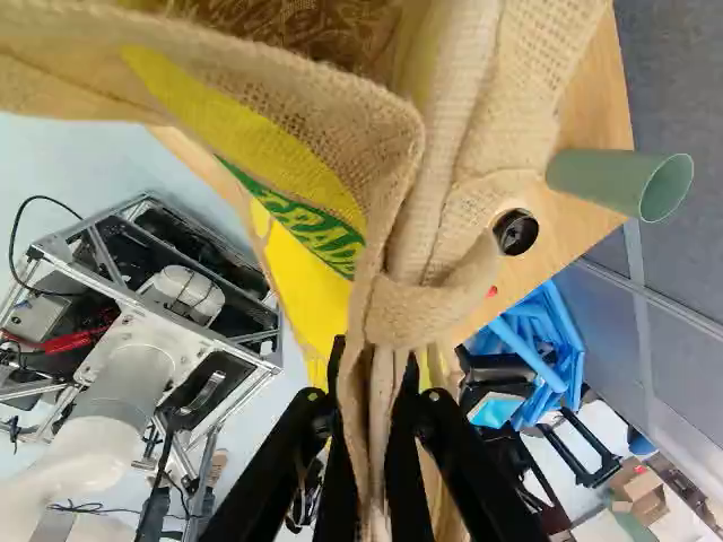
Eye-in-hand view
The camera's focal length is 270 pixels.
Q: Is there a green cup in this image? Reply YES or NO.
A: YES
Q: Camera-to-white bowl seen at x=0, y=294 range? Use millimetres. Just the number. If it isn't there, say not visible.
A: not visible
